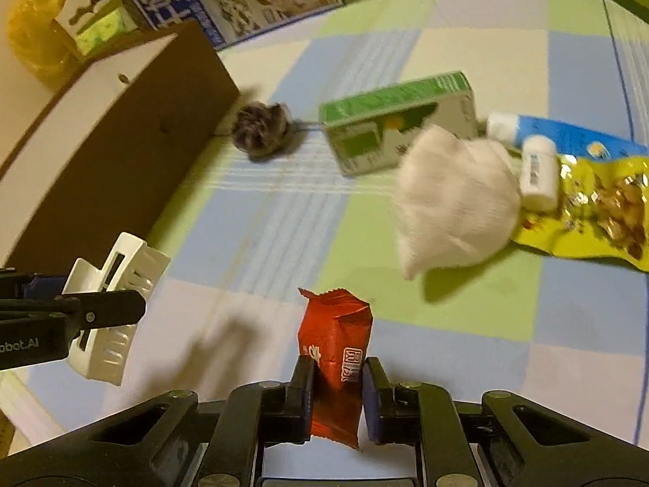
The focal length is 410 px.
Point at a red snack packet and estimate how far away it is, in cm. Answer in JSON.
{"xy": [336, 355], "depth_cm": 12.4}
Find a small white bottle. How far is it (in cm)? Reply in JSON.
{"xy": [539, 173], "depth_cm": 22.3}
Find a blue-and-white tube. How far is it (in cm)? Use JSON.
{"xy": [556, 129], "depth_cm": 25.2}
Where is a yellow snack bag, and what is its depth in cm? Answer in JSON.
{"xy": [605, 214], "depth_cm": 20.9}
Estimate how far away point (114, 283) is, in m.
0.191
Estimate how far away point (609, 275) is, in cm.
20.4
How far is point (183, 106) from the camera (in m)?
0.363
